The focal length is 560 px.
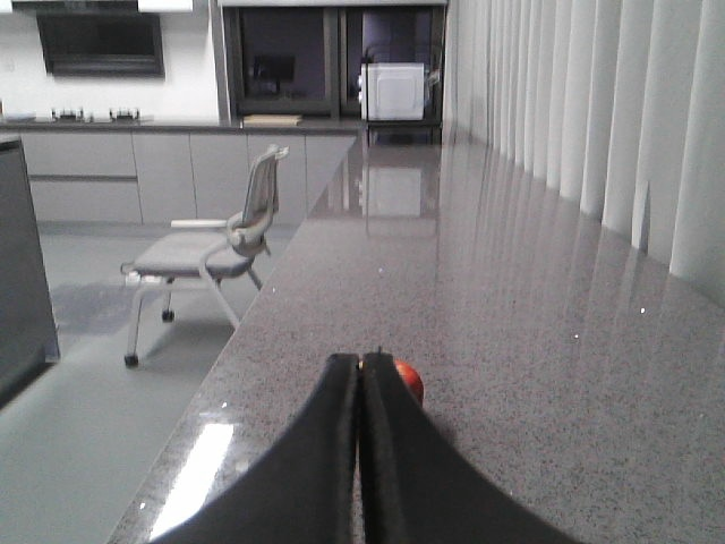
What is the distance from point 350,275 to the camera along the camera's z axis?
3.037ft

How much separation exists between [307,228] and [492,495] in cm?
116.8

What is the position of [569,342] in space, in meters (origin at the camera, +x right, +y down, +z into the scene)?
(0.253, 0.110, 0.691)

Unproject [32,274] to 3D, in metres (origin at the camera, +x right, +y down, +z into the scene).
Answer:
(-1.290, 0.087, 2.212)

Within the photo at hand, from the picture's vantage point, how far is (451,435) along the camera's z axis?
51.1 cm

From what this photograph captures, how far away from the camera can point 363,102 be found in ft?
9.135

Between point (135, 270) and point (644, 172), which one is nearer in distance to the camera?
point (644, 172)

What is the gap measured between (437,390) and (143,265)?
1.946 m

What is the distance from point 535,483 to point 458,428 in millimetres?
88

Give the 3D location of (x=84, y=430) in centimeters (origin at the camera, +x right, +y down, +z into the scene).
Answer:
(-93.3, 59.6, 189.8)

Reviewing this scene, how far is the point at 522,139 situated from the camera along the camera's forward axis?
2.036m

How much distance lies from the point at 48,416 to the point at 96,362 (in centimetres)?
40.6

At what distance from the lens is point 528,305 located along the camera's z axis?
2.639 feet

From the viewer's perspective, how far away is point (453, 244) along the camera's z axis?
3.606 feet

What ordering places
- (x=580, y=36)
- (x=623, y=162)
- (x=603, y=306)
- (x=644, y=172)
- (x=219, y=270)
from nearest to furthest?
(x=603, y=306), (x=644, y=172), (x=623, y=162), (x=580, y=36), (x=219, y=270)

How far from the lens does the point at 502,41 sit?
2.391 m

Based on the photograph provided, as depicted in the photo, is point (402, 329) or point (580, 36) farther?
point (580, 36)

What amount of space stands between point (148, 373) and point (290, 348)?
181.5cm

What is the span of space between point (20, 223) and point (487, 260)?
1.896 m

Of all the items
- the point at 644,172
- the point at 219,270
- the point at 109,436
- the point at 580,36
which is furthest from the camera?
the point at 219,270

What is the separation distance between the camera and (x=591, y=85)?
49.70 inches

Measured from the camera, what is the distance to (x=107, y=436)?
1863mm

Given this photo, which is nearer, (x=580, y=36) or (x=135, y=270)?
(x=580, y=36)
